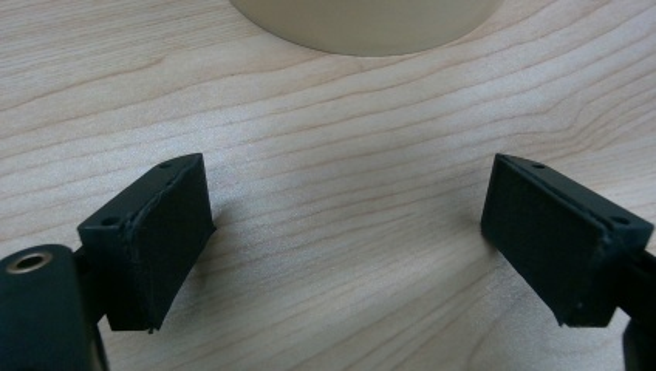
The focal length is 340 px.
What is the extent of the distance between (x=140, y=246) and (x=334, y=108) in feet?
0.250

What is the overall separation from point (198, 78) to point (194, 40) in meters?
0.019

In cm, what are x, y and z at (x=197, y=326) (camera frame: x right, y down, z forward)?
(-3.4, 3.7, 8.8)

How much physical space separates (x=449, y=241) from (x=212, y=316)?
69 millimetres

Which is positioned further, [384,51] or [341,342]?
[384,51]

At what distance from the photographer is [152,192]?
2.77 inches

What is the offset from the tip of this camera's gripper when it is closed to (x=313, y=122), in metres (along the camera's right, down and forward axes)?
(-0.010, -0.017, 0.006)

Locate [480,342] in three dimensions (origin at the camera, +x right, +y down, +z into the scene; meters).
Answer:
(0.040, 0.041, 0.087)

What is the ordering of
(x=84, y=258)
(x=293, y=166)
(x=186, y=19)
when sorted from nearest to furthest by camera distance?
(x=84, y=258) < (x=293, y=166) < (x=186, y=19)

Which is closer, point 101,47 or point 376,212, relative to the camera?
point 376,212

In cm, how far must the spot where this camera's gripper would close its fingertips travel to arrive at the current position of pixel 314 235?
2.3

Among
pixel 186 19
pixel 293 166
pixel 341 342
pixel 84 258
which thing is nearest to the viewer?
pixel 84 258

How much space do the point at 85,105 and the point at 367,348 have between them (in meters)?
0.120

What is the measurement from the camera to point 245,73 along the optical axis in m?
0.122

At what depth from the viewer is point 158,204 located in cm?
6.8

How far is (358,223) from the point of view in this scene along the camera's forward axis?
10.0cm

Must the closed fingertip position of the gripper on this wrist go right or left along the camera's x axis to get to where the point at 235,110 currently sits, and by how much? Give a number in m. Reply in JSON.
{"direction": "left", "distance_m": 0.036}

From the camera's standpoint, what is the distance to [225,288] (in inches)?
3.61

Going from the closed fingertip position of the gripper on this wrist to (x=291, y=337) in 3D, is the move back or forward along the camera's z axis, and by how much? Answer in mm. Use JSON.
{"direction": "back", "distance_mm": 21}

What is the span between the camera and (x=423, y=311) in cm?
9.0

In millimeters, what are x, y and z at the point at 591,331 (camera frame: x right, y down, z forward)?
(70, 39, 89)

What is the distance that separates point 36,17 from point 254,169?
112 millimetres

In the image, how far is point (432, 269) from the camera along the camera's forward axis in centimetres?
9.5

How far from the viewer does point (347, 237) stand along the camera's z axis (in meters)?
0.098

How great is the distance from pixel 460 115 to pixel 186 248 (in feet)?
0.317

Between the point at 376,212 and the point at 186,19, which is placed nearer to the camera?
the point at 376,212

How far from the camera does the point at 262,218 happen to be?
100 mm
